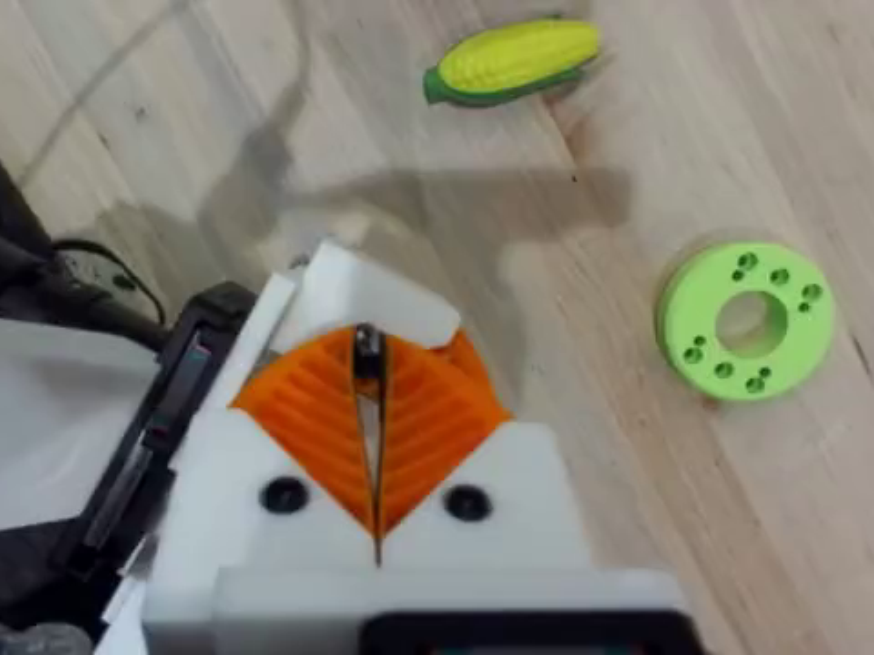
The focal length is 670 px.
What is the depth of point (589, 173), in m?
0.376
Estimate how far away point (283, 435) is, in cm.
14.7
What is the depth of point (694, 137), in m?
0.369
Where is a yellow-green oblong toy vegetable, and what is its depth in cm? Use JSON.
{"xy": [521, 57], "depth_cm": 34.0}
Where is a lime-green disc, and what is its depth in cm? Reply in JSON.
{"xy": [747, 366], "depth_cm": 36.8}
